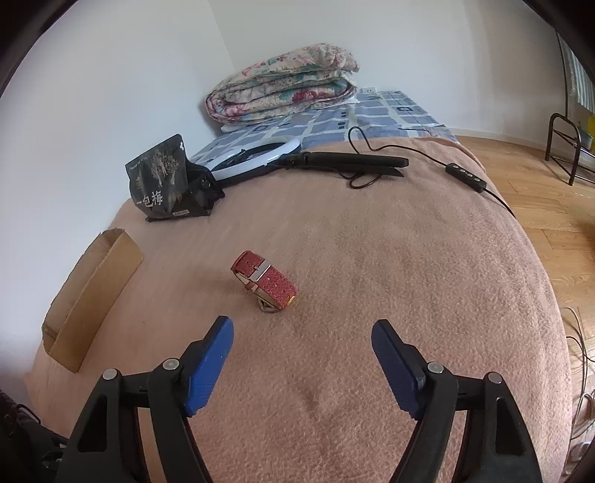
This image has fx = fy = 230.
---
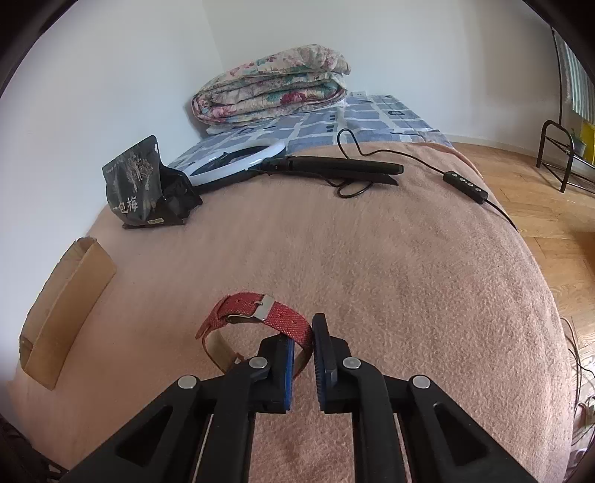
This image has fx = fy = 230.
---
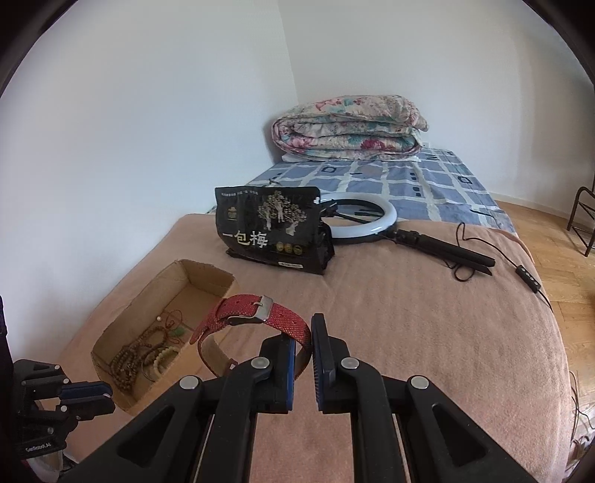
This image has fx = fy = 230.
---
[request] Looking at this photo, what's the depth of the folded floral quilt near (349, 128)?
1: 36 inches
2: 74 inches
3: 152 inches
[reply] 1
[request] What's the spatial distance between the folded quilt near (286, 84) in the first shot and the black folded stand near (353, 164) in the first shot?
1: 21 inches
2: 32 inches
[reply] 2
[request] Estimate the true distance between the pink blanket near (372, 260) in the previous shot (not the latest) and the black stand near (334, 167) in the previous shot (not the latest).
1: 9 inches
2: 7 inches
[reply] 2
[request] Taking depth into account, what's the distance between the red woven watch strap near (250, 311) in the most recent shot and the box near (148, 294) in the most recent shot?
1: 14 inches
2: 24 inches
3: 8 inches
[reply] 1
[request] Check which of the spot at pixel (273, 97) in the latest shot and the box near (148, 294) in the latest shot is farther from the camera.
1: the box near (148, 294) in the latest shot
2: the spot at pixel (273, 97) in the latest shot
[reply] 2
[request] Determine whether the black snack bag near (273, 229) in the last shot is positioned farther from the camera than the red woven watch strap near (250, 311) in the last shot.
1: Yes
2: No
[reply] 1
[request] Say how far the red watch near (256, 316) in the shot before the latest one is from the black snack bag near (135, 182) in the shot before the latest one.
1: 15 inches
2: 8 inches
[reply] 1
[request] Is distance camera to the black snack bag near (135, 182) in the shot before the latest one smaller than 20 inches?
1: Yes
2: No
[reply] 1
